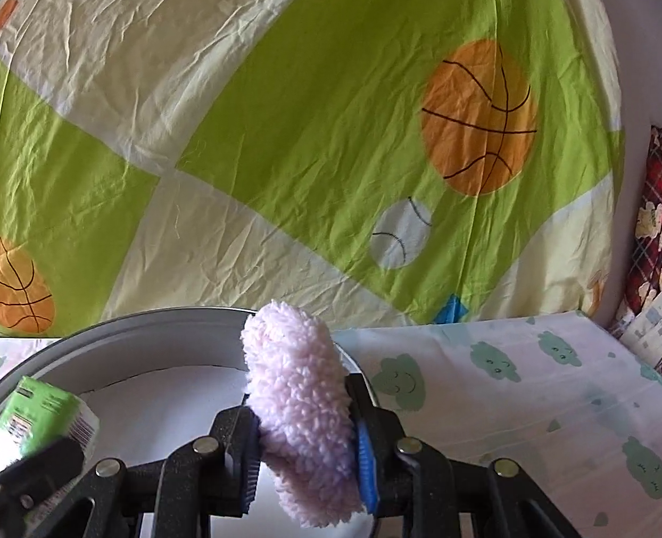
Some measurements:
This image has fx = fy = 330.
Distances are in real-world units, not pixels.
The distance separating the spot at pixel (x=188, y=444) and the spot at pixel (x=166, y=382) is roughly 205 mm.
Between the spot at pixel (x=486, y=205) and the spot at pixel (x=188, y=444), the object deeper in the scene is the spot at pixel (x=486, y=205).
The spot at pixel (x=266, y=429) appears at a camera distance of 86 mm.
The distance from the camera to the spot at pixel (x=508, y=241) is 317 mm.
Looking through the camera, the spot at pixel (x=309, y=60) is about 240 mm away.
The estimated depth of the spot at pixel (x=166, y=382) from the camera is 241 mm.
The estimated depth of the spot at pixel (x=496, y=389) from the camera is 237 mm.
